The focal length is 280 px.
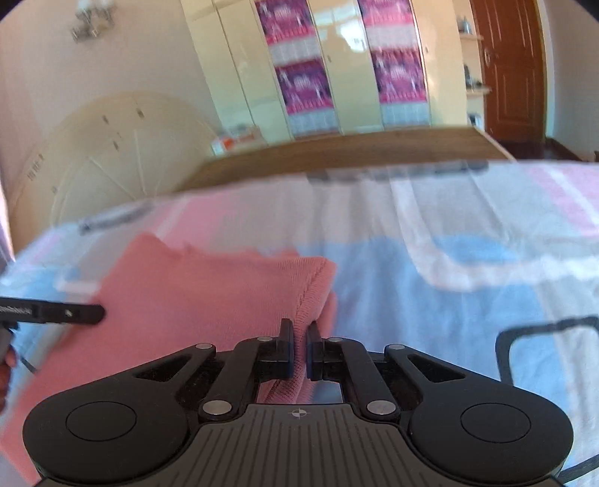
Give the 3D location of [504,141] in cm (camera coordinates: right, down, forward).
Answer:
(202.6, -117.6, 202.1)

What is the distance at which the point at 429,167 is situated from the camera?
0.310 m

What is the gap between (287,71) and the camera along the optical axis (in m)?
1.776

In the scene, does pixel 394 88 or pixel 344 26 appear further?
pixel 394 88

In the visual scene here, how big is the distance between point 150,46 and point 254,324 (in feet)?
6.768

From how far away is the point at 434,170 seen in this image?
0.986 ft

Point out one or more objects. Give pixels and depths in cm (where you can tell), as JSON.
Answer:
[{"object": "brown door", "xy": [513, 67]}, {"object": "wooden board", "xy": [337, 150], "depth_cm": 142.3}, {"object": "cream round headboard", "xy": [93, 157], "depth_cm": 98.5}, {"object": "sheet", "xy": [449, 299], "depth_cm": 16.9}, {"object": "garment", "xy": [224, 292], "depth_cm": 18.4}]

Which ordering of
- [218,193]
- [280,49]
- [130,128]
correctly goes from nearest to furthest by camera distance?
1. [218,193]
2. [130,128]
3. [280,49]

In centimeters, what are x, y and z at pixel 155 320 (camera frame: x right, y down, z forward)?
(-10.8, 4.5, 18.4)

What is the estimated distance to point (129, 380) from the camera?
0.060 metres

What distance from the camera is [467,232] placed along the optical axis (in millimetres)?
210

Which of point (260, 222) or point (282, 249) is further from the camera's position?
point (260, 222)

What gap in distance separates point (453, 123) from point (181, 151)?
204.6cm

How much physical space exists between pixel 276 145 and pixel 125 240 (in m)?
1.536

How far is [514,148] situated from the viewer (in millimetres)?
1881

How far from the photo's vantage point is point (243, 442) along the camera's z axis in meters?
0.047

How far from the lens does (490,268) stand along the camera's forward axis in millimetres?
175

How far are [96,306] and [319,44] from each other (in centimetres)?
216.7
